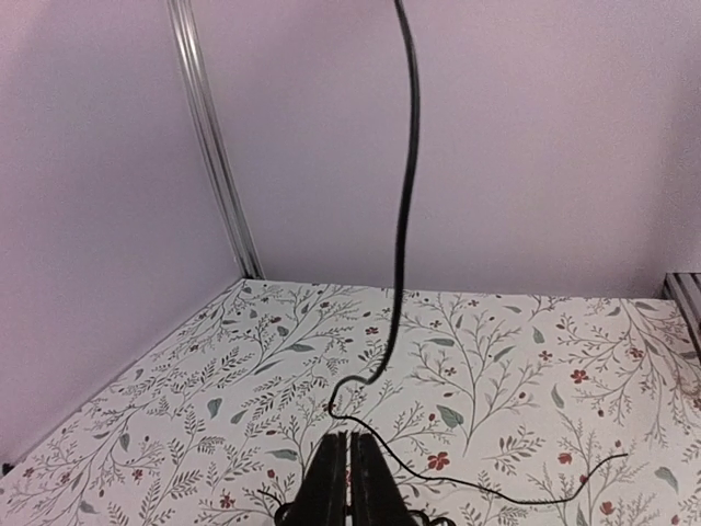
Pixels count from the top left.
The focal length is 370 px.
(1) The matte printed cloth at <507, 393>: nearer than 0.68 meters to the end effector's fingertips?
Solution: yes
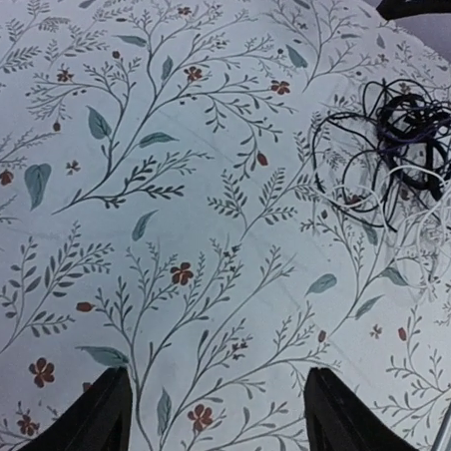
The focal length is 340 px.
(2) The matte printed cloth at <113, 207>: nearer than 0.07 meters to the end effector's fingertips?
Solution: no
